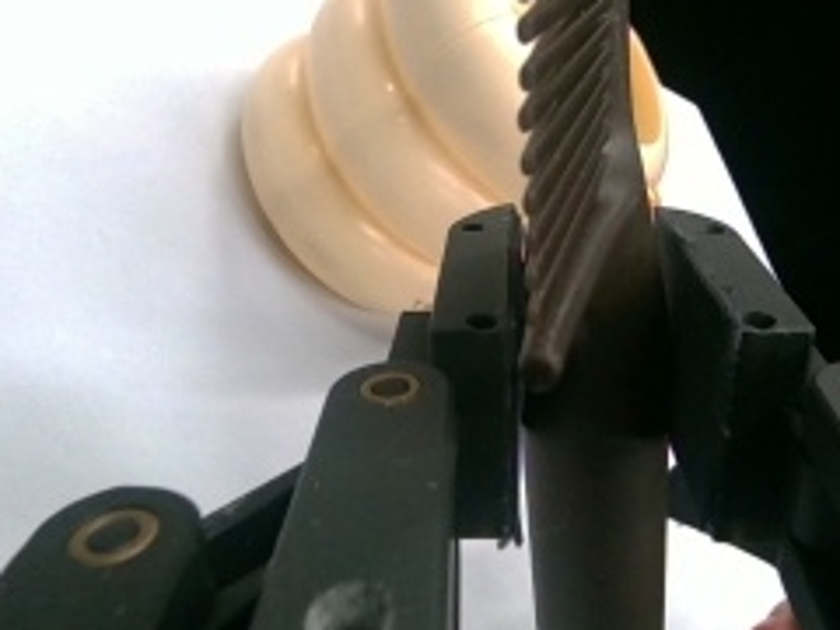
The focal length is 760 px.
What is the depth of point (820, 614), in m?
0.069
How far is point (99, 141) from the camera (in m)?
0.198
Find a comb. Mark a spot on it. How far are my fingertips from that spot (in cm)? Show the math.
Where the fingertips would meet: pixel (575, 276), depth ~ 11.2 cm
Comb: pixel (586, 215), depth ~ 8.6 cm
Ahead = object depth - fingertip depth = 8.6 - 11.2 = -2.6 cm
Right of the fingertips ~ -0.1 cm
Down from the fingertips ~ -0.7 cm
Straight-line distance = sqrt(ahead**2 + right**2 + down**2) = sqrt((-2.6)**2 + (-0.1)**2 + (-0.7)**2) = 2.7 cm
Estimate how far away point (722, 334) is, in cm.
7.8
